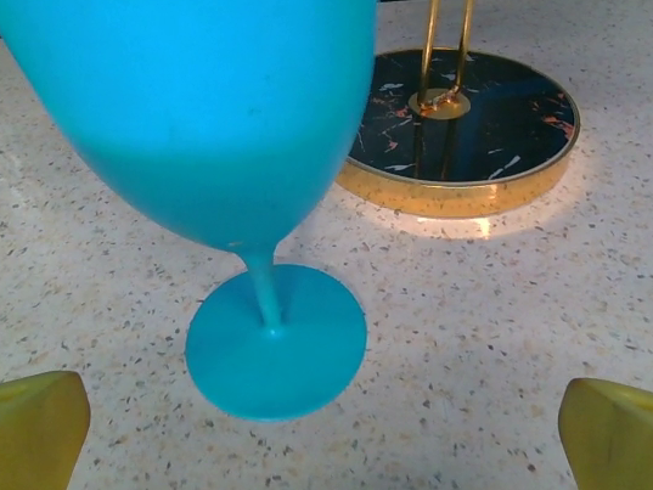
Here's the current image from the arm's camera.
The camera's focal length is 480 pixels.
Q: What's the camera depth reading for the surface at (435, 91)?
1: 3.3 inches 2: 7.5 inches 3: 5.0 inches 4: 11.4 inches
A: 4: 11.4 inches
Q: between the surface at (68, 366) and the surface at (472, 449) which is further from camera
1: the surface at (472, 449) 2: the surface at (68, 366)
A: 2: the surface at (68, 366)
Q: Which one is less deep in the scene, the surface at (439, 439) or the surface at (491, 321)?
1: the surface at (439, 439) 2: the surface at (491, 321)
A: 1: the surface at (439, 439)
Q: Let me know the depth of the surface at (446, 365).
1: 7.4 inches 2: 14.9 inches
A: 1: 7.4 inches
